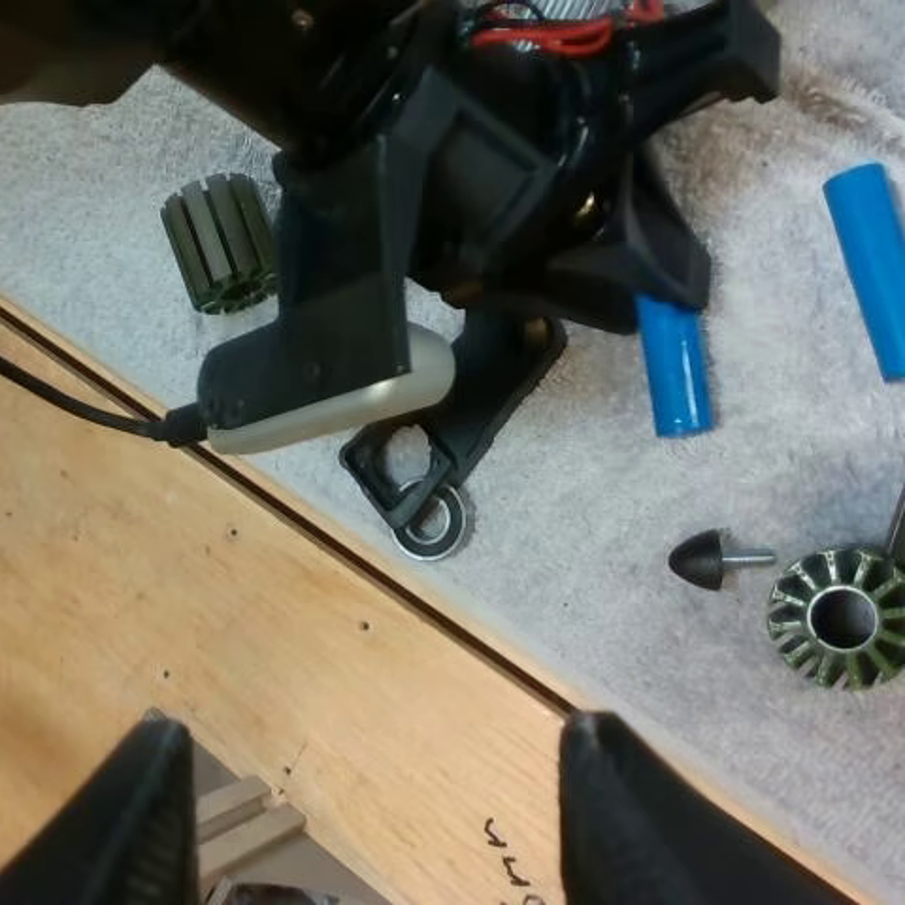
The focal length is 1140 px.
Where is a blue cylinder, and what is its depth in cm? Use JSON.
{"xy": [677, 368], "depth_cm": 37.1}
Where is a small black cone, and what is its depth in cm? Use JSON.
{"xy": [707, 559], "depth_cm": 36.5}
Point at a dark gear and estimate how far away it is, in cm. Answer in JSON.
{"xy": [834, 619], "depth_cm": 32.6}
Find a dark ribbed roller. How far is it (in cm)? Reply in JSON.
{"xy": [221, 244], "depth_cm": 43.4}
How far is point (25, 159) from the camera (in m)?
0.531
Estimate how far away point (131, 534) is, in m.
0.497
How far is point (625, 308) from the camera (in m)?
0.377
